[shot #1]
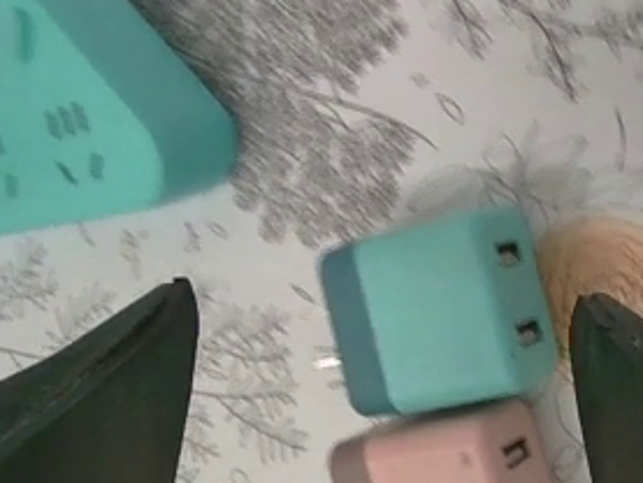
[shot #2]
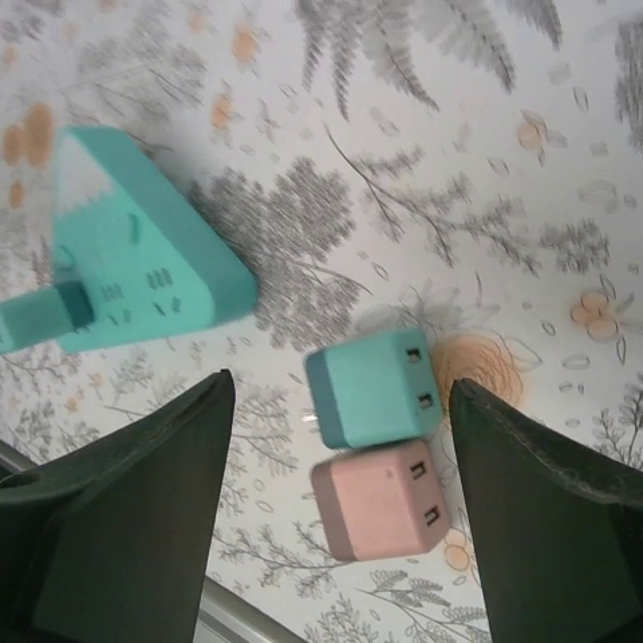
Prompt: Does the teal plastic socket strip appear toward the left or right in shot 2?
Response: Left

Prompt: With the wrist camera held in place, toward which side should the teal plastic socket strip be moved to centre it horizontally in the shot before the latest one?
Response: Right

